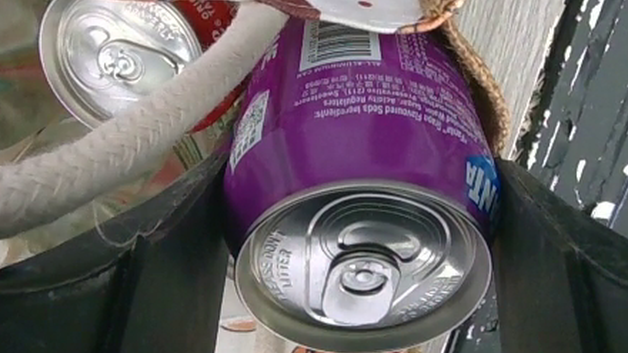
width (the can at (x=361, y=187)):
2.3 inches
distance camera to the can at (x=361, y=187):
4.1 inches
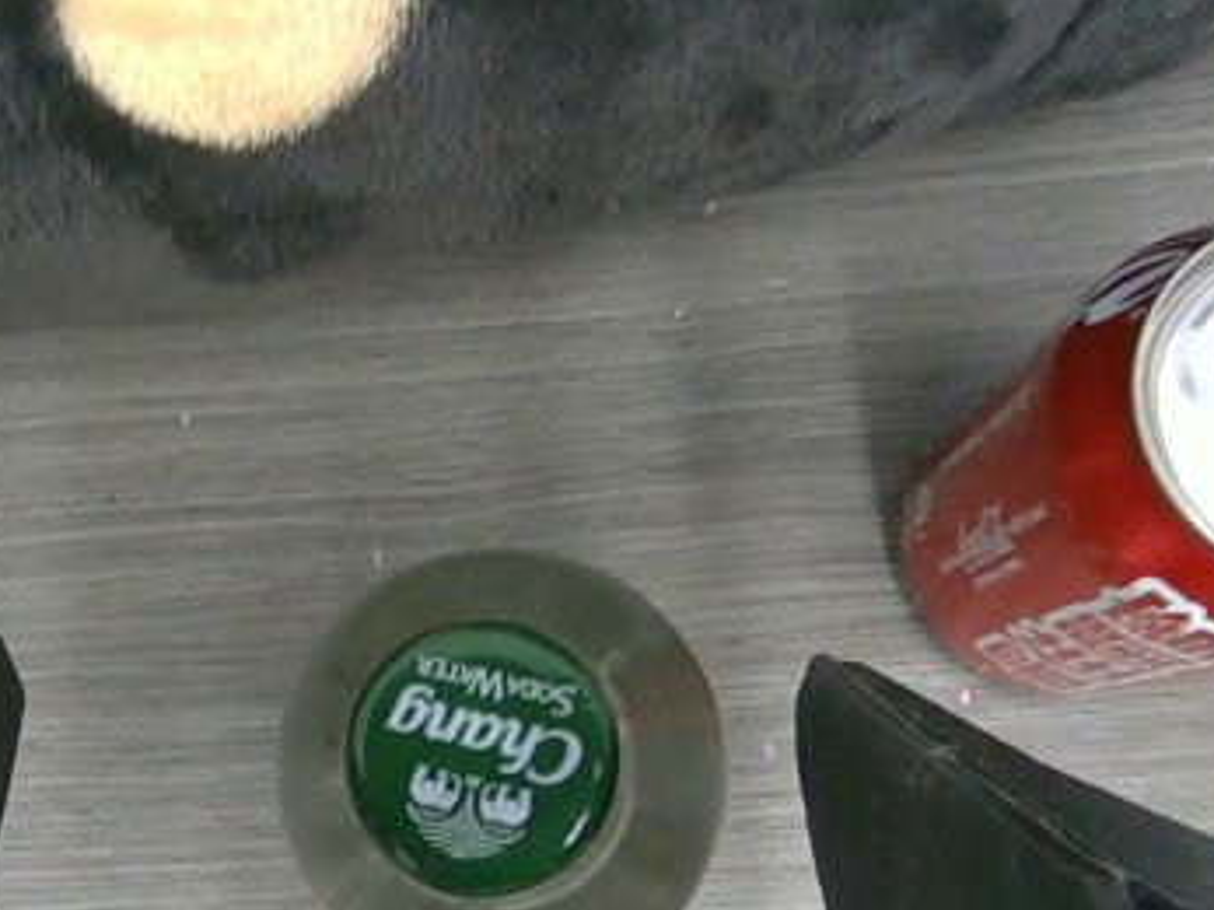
width (the green cap at (x=481, y=740)):
1.0 inches
distance camera to the green cap at (x=481, y=740):
5.2 inches
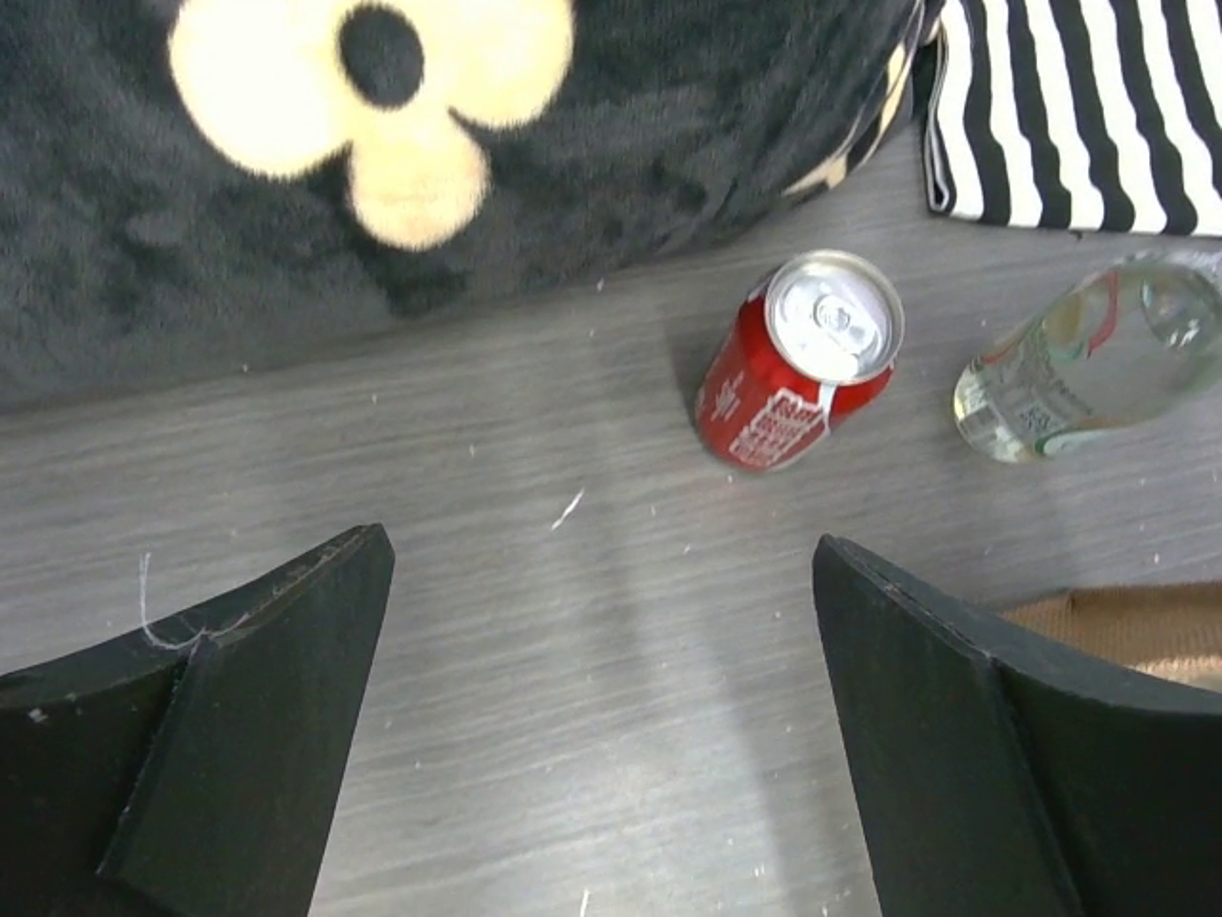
width (the red can at (x=808, y=352)):
2.3 inches
distance camera to the red can at (x=808, y=352):
10.8 inches
